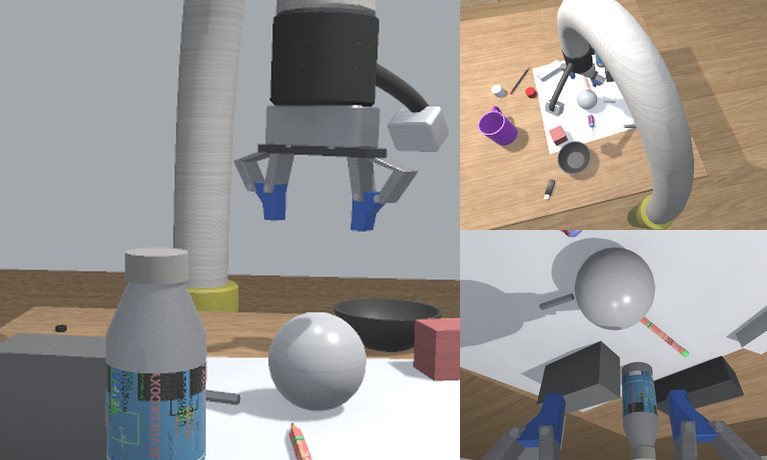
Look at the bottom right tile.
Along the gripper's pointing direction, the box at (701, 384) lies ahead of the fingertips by 9.2 cm.
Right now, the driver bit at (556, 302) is 13.9 cm from the gripper tips.
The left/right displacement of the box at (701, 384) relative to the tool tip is 12.6 cm right.
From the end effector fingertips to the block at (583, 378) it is 14.5 cm.
